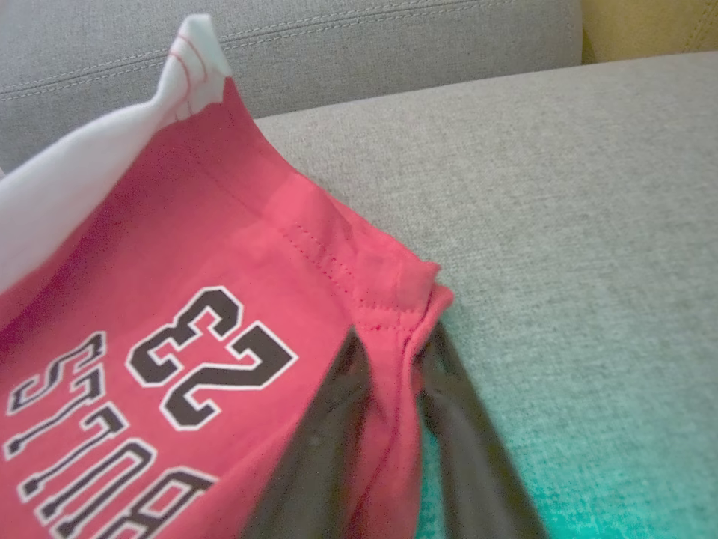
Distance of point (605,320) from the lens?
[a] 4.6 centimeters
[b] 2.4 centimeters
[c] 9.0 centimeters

[c]

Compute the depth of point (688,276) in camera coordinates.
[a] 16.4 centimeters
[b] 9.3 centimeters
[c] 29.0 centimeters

[b]

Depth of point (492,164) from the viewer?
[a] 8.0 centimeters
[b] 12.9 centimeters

[b]

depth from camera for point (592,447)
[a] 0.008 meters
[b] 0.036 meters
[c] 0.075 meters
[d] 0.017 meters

[c]

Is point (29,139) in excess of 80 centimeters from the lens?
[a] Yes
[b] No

[b]

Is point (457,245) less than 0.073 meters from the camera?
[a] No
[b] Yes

[a]

